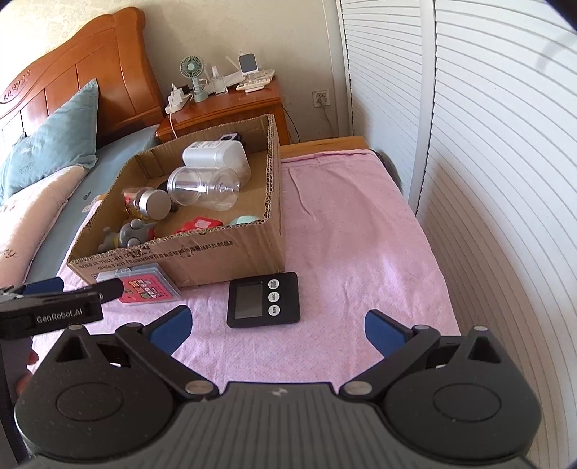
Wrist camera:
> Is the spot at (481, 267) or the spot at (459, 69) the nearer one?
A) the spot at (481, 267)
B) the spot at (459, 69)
B
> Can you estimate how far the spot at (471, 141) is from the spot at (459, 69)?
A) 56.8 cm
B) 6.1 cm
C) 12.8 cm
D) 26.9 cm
C
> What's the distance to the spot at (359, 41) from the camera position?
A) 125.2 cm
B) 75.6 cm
B
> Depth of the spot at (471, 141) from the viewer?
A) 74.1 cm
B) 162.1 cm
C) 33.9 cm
C
